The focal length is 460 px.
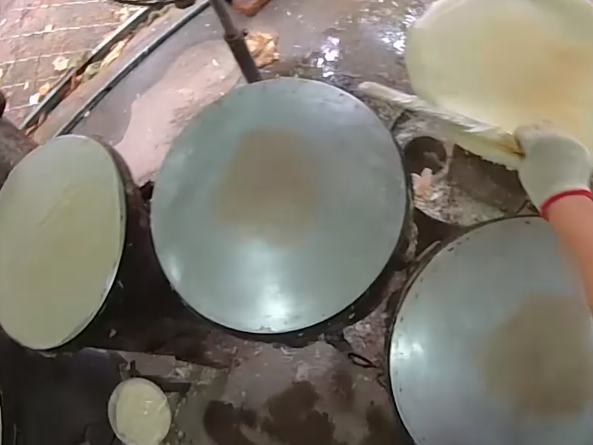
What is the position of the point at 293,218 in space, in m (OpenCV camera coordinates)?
(-0.005, -0.005, 0.654)

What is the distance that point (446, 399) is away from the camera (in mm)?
548

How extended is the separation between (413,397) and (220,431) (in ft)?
3.408

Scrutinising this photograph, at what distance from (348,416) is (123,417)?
902mm

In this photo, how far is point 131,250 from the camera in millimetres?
731

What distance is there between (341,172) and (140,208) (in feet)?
1.216

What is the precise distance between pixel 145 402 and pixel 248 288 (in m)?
0.222

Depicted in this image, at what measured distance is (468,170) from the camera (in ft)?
2.940

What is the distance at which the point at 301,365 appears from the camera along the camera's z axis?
1389 millimetres

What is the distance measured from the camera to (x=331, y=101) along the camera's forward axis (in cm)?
69.9

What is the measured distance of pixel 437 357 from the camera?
1.837ft

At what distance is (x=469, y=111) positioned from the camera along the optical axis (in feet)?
1.929

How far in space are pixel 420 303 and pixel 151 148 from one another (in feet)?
4.870

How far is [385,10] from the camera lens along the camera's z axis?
1.784 metres

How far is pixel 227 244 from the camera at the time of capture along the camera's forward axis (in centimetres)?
67.2

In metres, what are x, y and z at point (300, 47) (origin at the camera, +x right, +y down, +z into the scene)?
(-0.005, -0.707, 1.788)

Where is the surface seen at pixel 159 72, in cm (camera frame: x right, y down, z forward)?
(-63.3, -64.0, 190.8)
